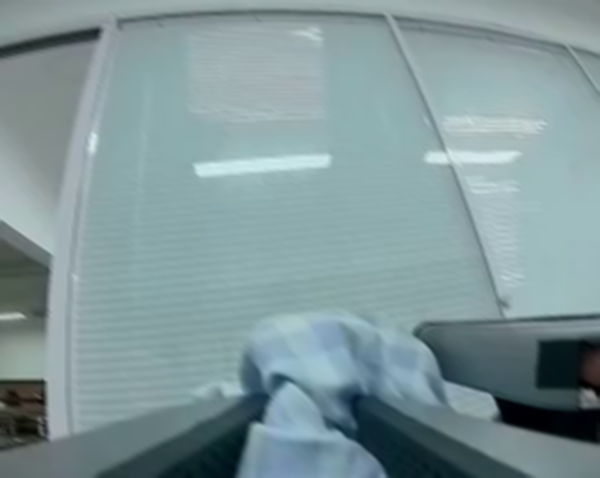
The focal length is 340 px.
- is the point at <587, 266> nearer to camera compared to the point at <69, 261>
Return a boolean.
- False
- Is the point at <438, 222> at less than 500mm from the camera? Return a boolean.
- False
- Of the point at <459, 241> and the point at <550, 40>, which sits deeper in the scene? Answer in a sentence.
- I'd go with the point at <550, 40>.
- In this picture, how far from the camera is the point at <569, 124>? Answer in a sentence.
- It's roughly 1176mm from the lens.
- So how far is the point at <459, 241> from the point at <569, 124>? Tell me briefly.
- Around 879mm.
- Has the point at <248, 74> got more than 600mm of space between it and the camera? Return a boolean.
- True
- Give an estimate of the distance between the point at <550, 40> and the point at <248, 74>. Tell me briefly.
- 1591mm
